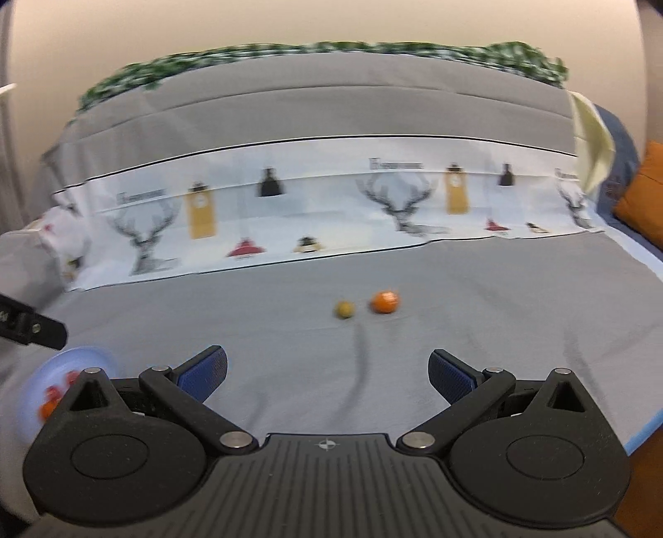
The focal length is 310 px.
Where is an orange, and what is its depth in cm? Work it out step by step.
Location: (385, 301)
Edges: (371, 302), (399, 302)
Span in the image = 399 - 371 = 28 px
Actual span ~ 4.2 cm
Depth = focal length * actual span / span in the image = 310 * 4.2 / 28 = 46.5 cm
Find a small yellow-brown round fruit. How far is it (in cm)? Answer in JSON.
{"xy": [344, 309], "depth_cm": 46.4}
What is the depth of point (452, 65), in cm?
62.1
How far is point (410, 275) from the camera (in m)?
0.548
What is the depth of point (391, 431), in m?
0.292
